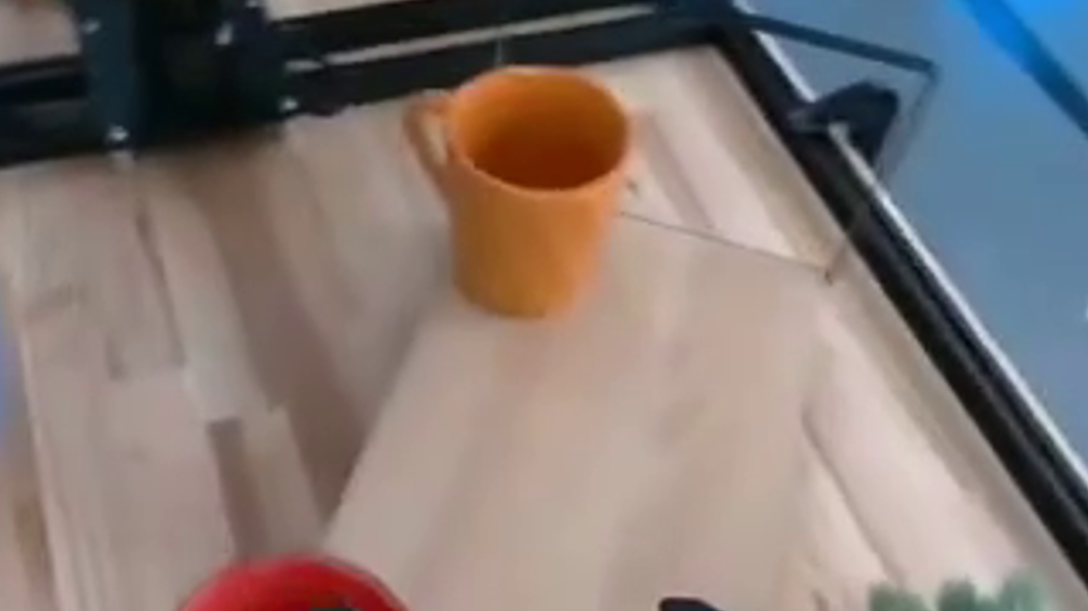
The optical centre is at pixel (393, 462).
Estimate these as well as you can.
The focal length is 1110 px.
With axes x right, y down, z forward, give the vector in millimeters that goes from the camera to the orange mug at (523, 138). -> [55, -161, 556]
